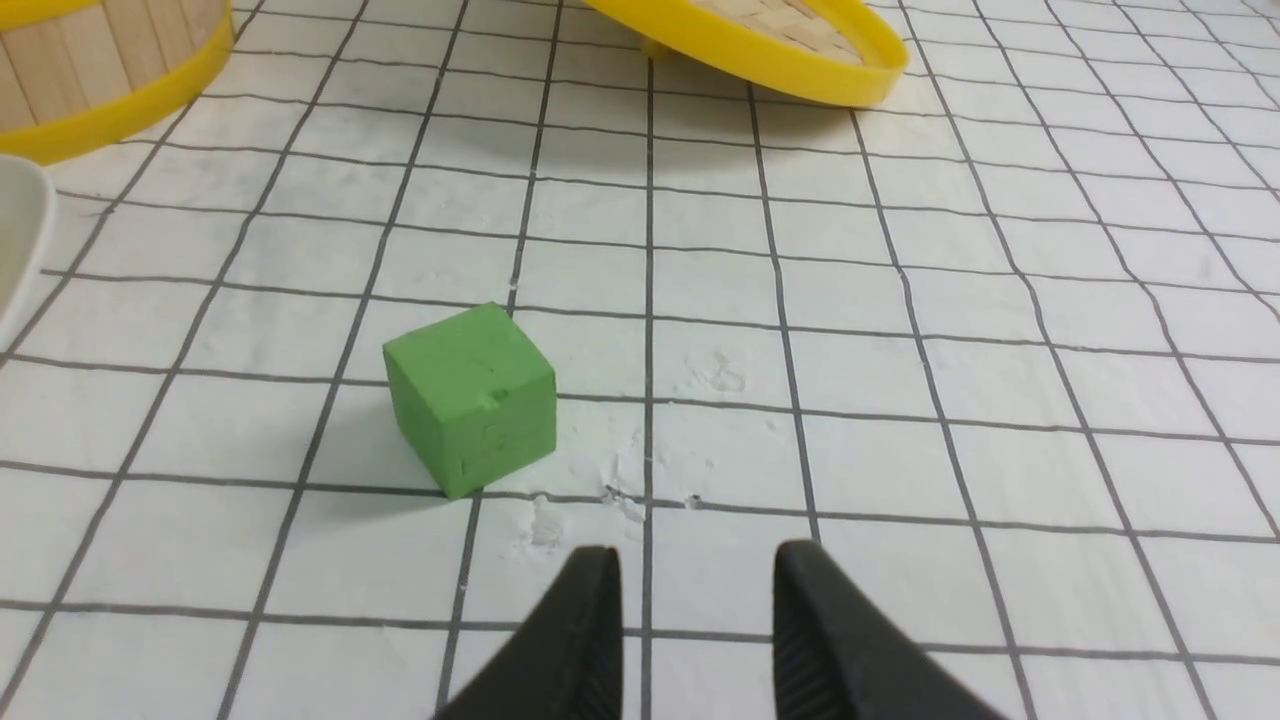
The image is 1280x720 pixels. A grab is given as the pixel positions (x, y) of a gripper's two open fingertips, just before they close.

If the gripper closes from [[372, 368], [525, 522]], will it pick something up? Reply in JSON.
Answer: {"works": true}

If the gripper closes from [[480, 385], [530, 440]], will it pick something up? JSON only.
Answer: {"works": false, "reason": "too_narrow"}

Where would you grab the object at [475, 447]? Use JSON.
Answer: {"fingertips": [[380, 468], [558, 388]]}

